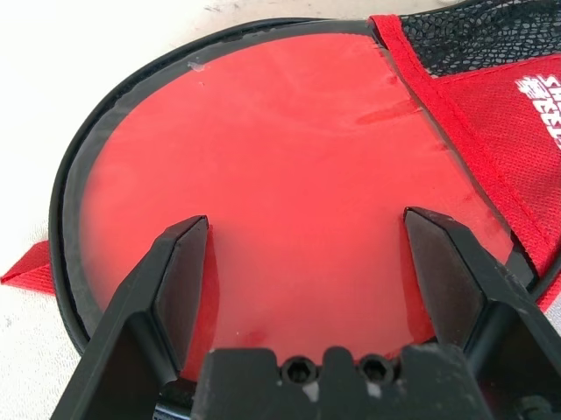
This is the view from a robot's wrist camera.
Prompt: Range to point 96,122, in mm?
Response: 166 millimetres

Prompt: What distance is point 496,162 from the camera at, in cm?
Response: 13.3 centimetres

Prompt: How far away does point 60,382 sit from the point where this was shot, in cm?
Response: 12.0 centimetres

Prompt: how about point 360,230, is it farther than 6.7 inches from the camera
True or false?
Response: False

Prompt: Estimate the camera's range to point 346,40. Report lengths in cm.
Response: 17.4 centimetres

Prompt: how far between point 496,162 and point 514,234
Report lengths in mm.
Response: 29 millimetres

